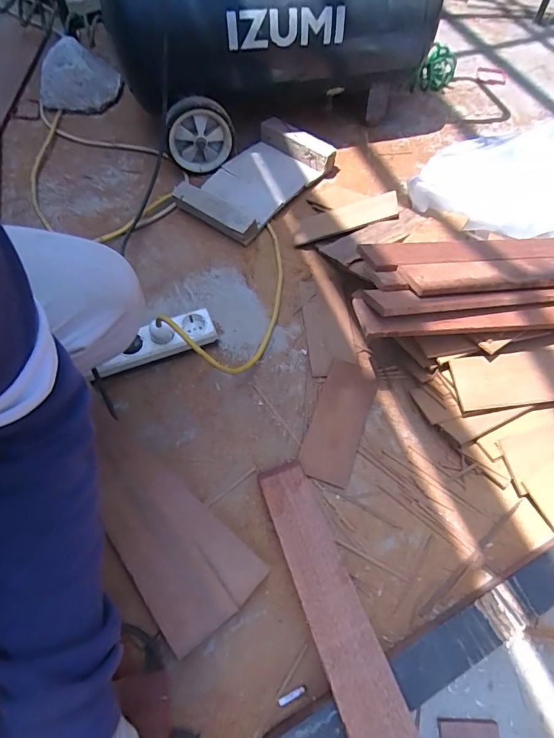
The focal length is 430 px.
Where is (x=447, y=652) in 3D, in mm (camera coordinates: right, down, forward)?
(185, 307, 446)

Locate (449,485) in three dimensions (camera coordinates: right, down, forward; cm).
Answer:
(24.9, 16.8, 60.4)

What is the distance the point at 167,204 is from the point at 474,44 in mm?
1125

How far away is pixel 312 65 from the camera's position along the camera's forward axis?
873 mm

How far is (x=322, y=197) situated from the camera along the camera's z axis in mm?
903

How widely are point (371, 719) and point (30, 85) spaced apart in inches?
56.28

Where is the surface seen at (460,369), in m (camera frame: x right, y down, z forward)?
(0.272, 0.001, 0.626)

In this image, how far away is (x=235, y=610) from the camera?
49.1 centimetres

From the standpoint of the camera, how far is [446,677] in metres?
0.434

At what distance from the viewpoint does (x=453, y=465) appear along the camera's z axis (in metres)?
0.616

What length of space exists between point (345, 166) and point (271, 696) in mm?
980

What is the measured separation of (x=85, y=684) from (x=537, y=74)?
5.331 ft

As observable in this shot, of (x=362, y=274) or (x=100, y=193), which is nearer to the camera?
(x=362, y=274)

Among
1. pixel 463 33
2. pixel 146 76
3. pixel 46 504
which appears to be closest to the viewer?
pixel 46 504

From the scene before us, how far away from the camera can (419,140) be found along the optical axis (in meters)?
1.015

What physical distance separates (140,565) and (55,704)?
0.238 meters

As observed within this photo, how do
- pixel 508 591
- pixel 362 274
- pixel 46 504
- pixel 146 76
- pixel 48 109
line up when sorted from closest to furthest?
1. pixel 46 504
2. pixel 508 591
3. pixel 362 274
4. pixel 146 76
5. pixel 48 109

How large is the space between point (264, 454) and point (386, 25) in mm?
863

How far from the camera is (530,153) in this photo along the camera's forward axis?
907 millimetres

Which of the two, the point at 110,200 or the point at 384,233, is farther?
the point at 110,200

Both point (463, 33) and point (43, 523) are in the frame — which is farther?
point (463, 33)

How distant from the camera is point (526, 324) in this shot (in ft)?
2.001

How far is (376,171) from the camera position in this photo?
956 millimetres
